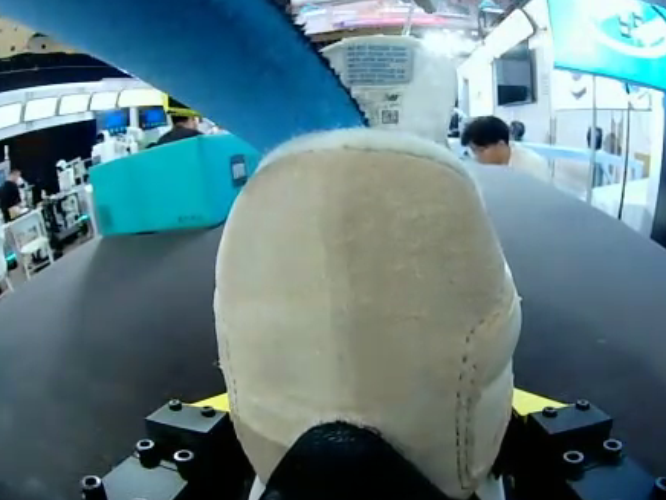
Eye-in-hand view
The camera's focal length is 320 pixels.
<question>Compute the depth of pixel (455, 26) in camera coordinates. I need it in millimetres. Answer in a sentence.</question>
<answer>Seen from the camera, pixel (455, 26) lies at a depth of 4382 mm.</answer>
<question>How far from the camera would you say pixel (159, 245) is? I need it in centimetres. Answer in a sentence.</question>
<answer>Seen from the camera, pixel (159, 245) lies at a depth of 42.3 cm.</answer>
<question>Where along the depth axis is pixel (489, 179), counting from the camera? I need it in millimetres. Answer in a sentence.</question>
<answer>Seen from the camera, pixel (489, 179) lies at a depth of 687 mm.</answer>
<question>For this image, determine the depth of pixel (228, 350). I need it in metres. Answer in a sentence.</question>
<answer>From the lens, pixel (228, 350) is about 0.075 m away.</answer>
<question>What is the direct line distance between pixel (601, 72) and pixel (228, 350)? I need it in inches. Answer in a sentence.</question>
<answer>The real-world distance between pixel (601, 72) and pixel (228, 350) is approximately 60.6 in.</answer>
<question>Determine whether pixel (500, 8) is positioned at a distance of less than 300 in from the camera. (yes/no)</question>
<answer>yes</answer>
